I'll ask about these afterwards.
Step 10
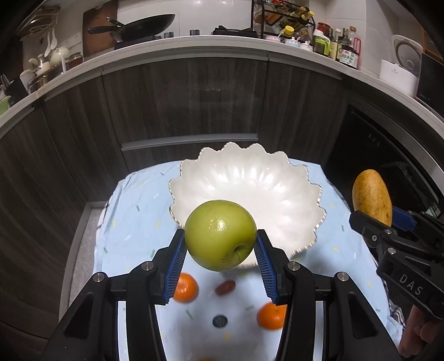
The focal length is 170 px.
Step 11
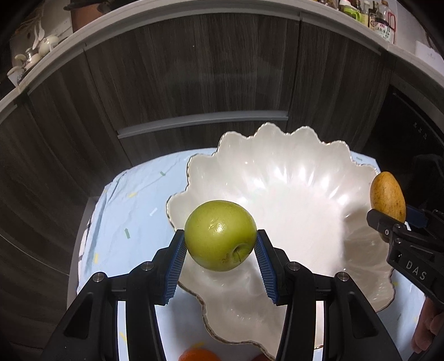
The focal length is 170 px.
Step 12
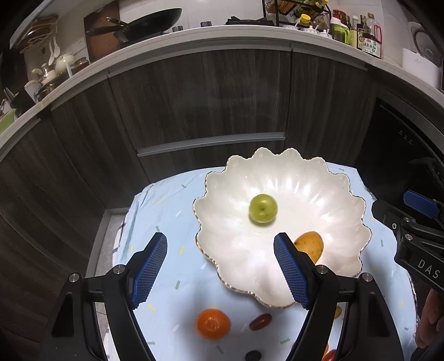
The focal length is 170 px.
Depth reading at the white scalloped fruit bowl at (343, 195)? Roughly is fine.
The camera's distance to the white scalloped fruit bowl at (343, 195) comes out to 10 inches.
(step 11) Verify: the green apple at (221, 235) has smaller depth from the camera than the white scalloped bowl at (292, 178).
yes
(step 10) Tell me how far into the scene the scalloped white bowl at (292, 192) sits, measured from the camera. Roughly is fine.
In camera coordinates, the scalloped white bowl at (292, 192) has a depth of 14 inches.
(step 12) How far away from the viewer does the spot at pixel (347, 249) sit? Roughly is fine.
The range from the camera to the spot at pixel (347, 249) is 8 inches.
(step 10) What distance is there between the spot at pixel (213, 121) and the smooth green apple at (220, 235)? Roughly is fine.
A straight line from the spot at pixel (213, 121) to the smooth green apple at (220, 235) would be 24 inches long.
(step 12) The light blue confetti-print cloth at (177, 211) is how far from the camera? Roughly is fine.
The distance between the lens and the light blue confetti-print cloth at (177, 211) is 13 inches.
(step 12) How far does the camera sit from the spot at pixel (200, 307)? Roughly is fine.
Relative to the camera, the spot at pixel (200, 307) sits at a depth of 8 inches.
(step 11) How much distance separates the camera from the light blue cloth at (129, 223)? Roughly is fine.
The light blue cloth at (129, 223) sits 8 inches from the camera.
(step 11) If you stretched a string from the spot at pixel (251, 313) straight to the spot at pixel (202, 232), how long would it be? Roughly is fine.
Going straight from the spot at pixel (251, 313) to the spot at pixel (202, 232) covers 5 inches.
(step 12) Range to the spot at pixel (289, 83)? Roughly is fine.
The camera is separated from the spot at pixel (289, 83) by 19 inches.
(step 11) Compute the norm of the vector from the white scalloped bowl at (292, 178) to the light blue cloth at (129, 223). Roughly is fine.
The real-world distance between the white scalloped bowl at (292, 178) and the light blue cloth at (129, 223) is approximately 10 inches.
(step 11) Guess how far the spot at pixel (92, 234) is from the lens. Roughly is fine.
Along the camera's viewing axis, the spot at pixel (92, 234) is 8 inches out.
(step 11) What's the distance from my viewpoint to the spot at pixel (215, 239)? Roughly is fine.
The range from the camera to the spot at pixel (215, 239) is 4 inches.
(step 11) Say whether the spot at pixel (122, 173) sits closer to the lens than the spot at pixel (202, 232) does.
no
